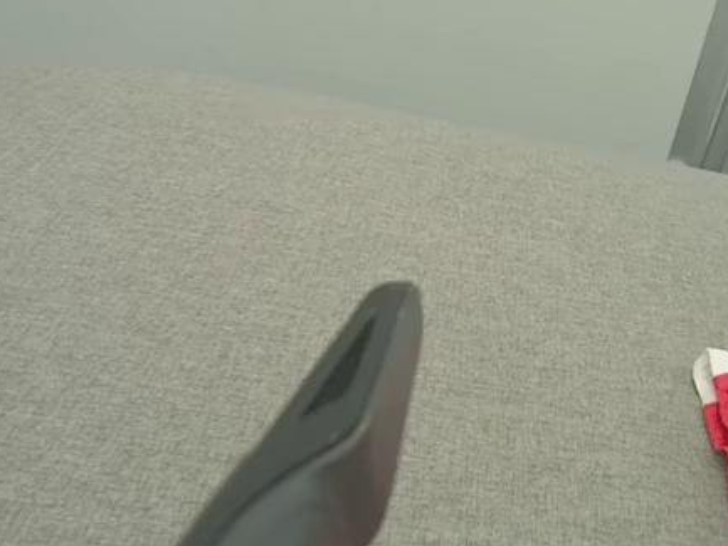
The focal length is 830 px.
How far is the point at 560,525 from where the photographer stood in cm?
23.5

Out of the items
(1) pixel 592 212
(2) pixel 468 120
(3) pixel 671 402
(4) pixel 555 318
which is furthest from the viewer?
(2) pixel 468 120

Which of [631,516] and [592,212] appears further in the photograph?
[592,212]

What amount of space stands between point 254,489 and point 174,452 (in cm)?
18.4

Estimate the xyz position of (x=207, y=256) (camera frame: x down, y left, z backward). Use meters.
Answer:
(-0.007, 0.056, -0.330)

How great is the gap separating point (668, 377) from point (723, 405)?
28mm

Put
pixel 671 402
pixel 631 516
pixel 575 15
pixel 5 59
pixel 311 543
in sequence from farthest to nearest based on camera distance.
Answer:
pixel 575 15, pixel 5 59, pixel 671 402, pixel 631 516, pixel 311 543

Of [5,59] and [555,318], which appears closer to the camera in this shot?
[555,318]

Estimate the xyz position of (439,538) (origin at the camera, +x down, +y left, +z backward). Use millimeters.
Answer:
(74, -22, -231)

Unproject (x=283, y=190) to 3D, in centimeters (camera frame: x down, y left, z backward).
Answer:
(-3.6, 3.3, -37.5)

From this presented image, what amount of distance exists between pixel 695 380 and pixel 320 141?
225 millimetres

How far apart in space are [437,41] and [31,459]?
58.3 cm

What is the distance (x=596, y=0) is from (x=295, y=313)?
517 millimetres

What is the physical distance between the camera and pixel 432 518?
0.236 metres

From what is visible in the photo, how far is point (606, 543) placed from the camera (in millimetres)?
230

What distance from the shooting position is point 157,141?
1.348 feet

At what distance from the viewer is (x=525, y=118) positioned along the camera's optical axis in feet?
2.519

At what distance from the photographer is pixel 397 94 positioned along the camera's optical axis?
2.567 ft

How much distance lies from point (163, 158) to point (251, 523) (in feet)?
1.111

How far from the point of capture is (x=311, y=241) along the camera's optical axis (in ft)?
1.128

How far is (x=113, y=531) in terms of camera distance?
23.3cm

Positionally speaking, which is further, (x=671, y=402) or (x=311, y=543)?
(x=671, y=402)

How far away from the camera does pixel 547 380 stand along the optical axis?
0.928 feet
